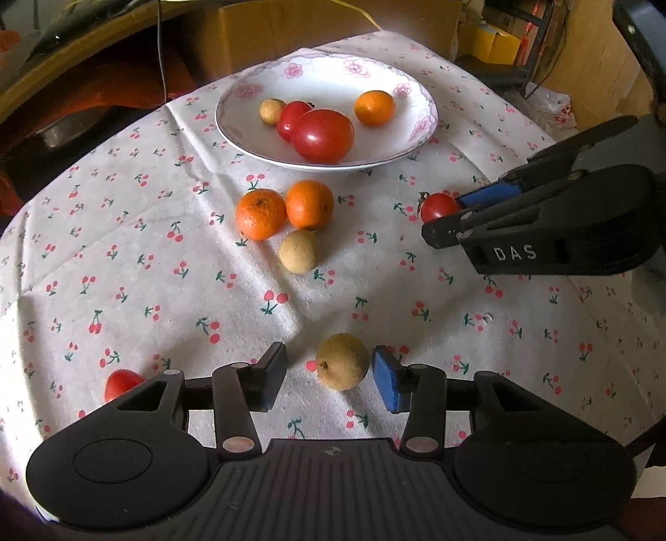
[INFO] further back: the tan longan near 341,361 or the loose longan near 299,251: loose longan
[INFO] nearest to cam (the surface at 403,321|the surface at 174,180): surface at 403,321
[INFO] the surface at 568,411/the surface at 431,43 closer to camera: surface at 568,411
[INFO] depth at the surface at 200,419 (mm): 146
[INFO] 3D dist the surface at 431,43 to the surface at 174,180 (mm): 491
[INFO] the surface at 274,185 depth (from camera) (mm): 215
